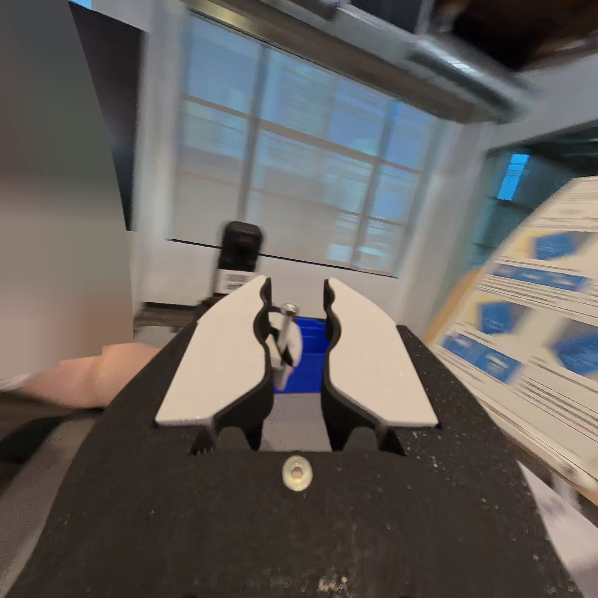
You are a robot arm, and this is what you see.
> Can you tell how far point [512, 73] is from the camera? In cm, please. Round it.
Approx. 232 centimeters
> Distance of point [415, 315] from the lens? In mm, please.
Approx. 3454 millimeters
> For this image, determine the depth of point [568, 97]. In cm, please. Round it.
Approx. 223 centimeters
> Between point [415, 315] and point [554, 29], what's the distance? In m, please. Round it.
Approx. 2.94 meters
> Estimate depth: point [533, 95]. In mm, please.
Approx. 2445 millimeters
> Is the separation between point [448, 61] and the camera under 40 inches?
No
